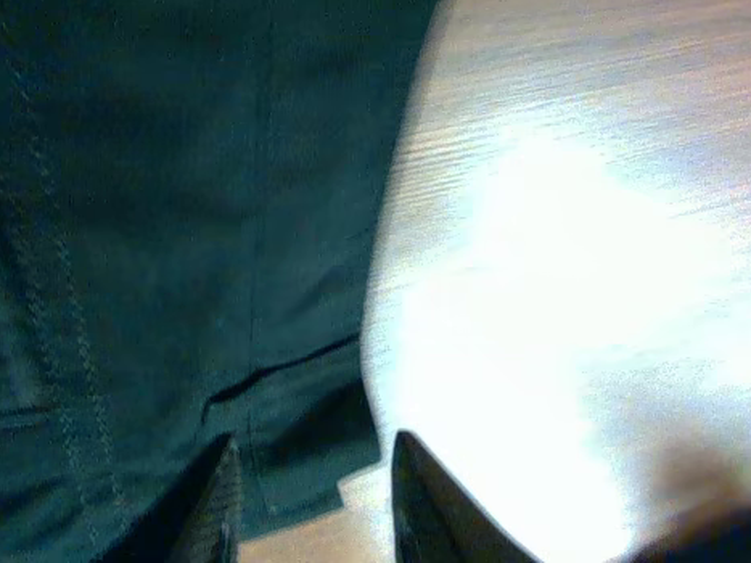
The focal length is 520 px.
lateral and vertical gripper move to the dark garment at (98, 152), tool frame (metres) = left by 0.056, up by 0.041
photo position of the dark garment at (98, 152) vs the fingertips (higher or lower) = higher
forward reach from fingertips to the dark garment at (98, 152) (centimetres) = 6.4
